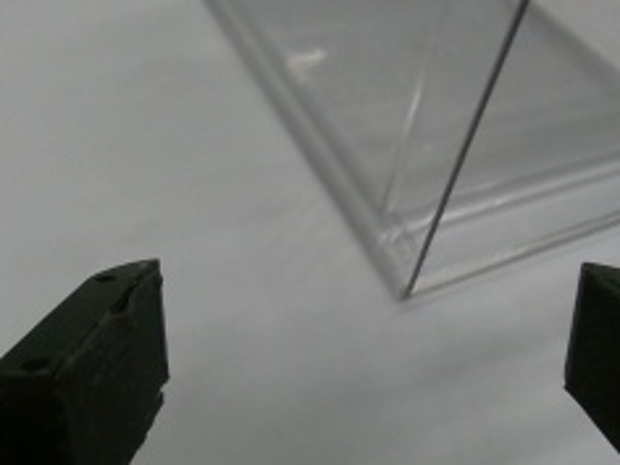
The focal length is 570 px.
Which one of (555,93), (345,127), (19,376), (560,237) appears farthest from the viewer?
(555,93)

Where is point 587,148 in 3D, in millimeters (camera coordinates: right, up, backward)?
(107, 32, -221)

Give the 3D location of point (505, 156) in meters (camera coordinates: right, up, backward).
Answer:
(0.073, 0.028, -0.213)

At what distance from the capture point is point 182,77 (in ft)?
0.727

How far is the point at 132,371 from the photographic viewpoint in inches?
3.28

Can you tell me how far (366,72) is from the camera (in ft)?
0.776

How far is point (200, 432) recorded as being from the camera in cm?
13.4

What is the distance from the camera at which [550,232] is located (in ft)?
0.624

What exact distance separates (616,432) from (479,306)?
0.272ft

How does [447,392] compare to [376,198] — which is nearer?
[447,392]

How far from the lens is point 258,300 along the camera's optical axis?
0.160 meters

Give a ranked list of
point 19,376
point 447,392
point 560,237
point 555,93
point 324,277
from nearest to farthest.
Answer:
point 19,376
point 447,392
point 324,277
point 560,237
point 555,93

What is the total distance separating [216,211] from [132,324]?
0.098 m

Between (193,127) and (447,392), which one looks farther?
(193,127)

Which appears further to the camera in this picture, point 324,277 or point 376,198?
point 376,198

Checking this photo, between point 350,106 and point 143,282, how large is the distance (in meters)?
0.149

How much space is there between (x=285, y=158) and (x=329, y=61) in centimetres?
6.2

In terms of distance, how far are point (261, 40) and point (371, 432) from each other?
168mm

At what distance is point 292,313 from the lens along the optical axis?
15.8cm

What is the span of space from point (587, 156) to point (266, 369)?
0.151 meters

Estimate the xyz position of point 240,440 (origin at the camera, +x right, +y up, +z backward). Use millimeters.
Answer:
(-17, -50, -134)

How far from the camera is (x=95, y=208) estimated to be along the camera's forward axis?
0.175m

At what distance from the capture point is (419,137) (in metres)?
0.214
